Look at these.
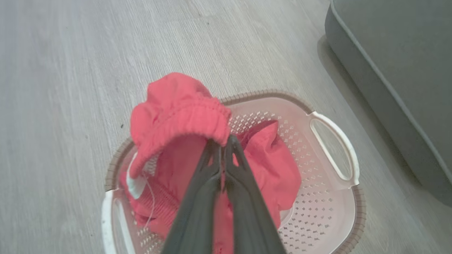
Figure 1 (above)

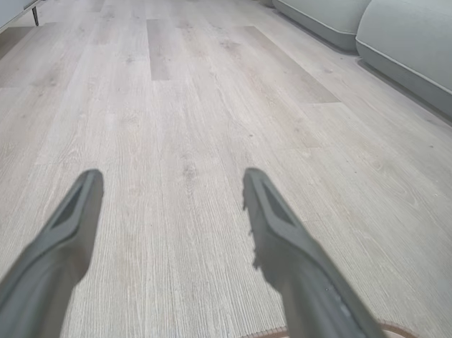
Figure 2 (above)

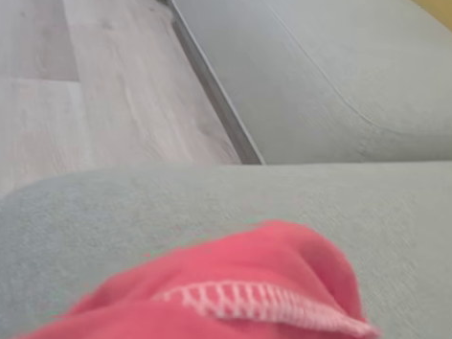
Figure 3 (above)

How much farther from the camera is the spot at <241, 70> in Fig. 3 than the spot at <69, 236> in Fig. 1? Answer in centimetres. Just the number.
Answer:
71.0
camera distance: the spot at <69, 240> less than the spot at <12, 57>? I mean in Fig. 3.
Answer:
Yes.
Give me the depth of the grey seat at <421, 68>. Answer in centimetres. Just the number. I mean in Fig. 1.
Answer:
35.2
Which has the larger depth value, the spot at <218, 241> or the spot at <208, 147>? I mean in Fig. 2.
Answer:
spot at <208, 147>
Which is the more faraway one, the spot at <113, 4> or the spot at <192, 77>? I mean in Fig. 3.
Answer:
spot at <113, 4>
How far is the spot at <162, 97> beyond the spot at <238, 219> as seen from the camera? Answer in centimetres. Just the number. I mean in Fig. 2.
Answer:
53.7
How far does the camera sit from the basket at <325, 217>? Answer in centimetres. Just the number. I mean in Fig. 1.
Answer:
30.7
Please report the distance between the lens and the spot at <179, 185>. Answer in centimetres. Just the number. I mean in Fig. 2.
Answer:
96.0
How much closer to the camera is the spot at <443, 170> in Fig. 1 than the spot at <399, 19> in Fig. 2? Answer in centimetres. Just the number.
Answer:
112.0
